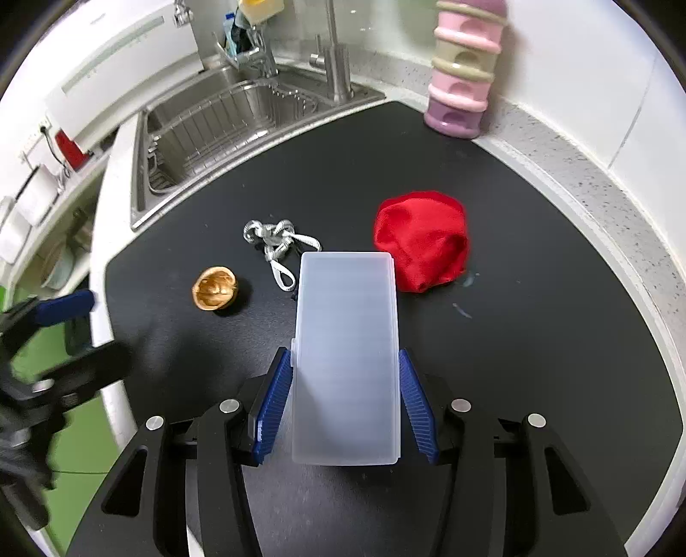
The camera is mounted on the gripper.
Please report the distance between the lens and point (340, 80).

The camera is 12 inches from point (340, 80).

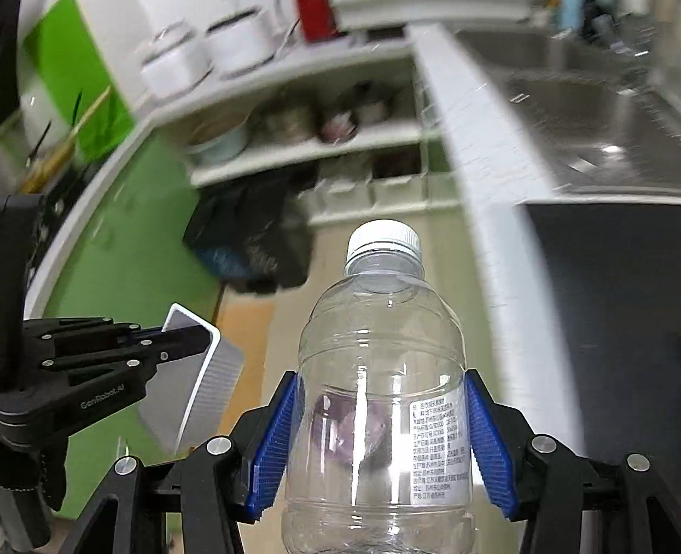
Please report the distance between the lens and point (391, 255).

The camera is 5 inches from point (391, 255).

